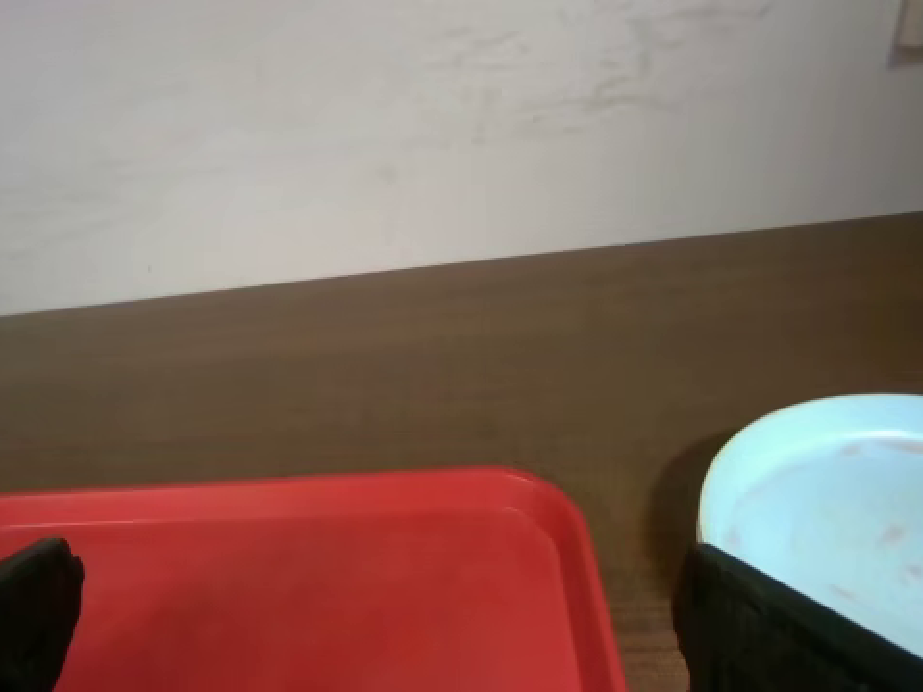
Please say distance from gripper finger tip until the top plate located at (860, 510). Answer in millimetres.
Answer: about 297 mm
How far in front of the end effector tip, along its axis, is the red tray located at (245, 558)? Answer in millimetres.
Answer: about 179 mm
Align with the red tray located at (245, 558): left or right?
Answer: left
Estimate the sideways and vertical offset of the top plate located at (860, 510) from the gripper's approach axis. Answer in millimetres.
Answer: right 223 mm and down 117 mm
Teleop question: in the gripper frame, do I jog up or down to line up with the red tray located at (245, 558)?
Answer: down
